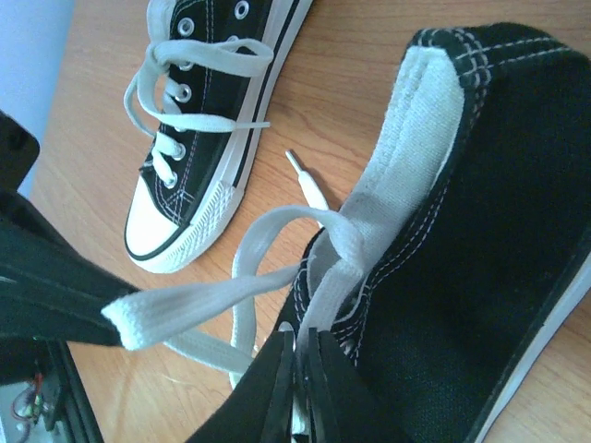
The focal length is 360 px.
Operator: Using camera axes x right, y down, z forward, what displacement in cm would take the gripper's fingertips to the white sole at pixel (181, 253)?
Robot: [-7.2, -1.4, 12.8]
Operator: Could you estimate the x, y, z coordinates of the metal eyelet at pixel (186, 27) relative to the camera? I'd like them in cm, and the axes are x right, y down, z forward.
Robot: [-6.1, -10.7, 19.8]
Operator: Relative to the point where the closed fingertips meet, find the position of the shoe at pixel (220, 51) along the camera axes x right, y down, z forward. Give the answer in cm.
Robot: [-3.6, -11.2, 7.0]
